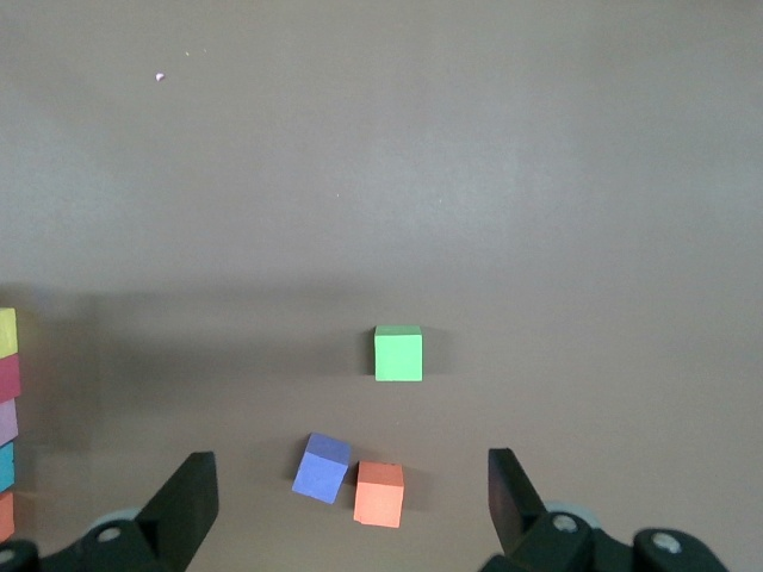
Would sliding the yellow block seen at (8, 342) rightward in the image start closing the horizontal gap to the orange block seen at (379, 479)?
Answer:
yes
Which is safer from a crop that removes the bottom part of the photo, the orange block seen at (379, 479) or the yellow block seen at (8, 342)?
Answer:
the yellow block
